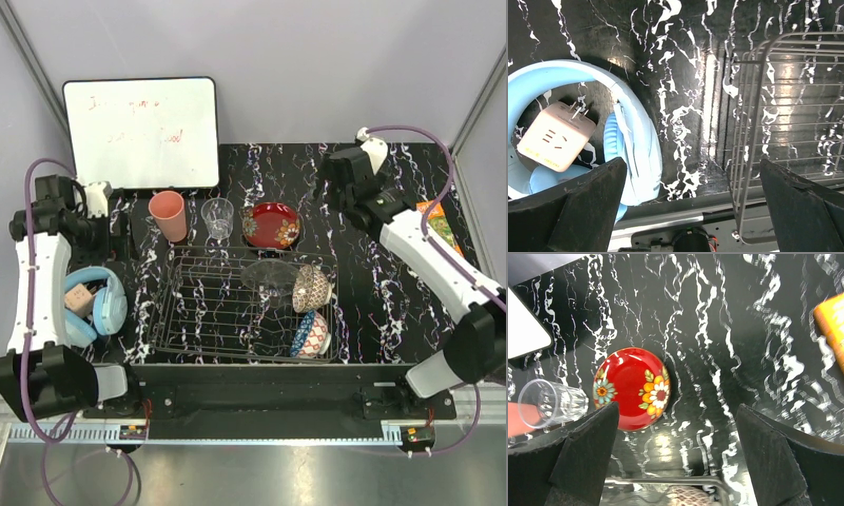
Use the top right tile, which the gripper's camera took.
How far apart sideways are the gripper tips and the rack located at (790, 124), and in what direction, in m? Tell me briefly.
It comes to 0.153 m to the right.
L/R offset to the white plug cube located at (555, 136) from the tips, in m? Tell me briefly.
That's 0.155 m to the left.
how far away is the rack located at (790, 124) from the camera in this shot
[m] Tell me briefly.
The depth is 0.372 m.
